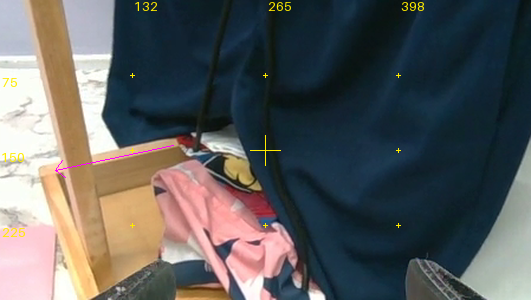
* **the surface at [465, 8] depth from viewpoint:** 28 cm.
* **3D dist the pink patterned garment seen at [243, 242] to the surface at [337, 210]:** 9 cm.
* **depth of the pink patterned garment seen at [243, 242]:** 43 cm.
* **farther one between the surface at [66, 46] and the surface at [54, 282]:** The surface at [54, 282].
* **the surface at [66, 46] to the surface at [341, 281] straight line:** 26 cm.
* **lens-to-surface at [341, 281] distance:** 41 cm.
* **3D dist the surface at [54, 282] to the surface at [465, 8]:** 42 cm.
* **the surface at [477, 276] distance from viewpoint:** 41 cm.
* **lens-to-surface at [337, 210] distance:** 41 cm.
